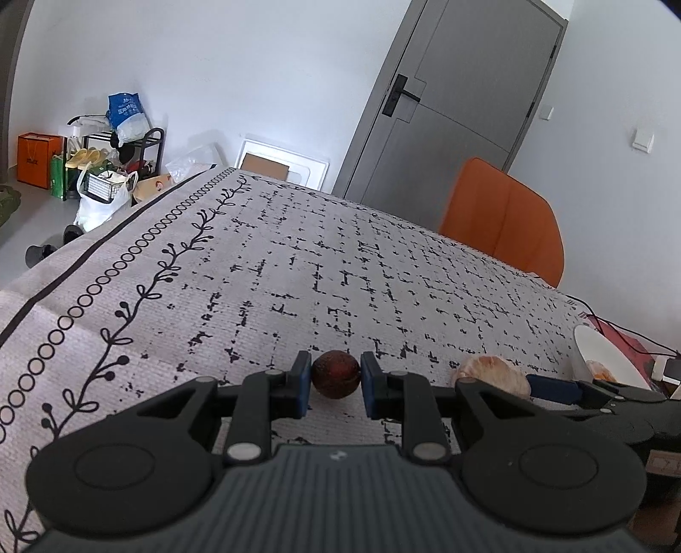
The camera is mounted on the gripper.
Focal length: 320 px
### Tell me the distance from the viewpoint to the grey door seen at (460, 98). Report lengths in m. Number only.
1.35

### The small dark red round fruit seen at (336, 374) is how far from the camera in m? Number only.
0.13

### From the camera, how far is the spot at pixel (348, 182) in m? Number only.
1.59

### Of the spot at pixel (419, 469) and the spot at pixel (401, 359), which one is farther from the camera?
spot at pixel (401, 359)

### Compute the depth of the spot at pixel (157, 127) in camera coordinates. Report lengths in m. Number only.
1.30

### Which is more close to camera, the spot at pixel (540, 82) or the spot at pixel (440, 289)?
spot at pixel (440, 289)

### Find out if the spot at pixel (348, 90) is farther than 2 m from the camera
Nope

